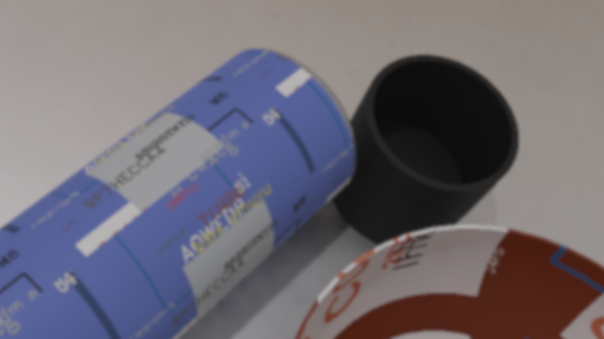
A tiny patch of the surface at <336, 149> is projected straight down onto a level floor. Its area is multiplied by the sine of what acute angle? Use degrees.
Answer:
41
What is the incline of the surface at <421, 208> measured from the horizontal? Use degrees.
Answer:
89
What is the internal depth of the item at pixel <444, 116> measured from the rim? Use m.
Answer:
0.035
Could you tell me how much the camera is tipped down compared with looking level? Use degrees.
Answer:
57
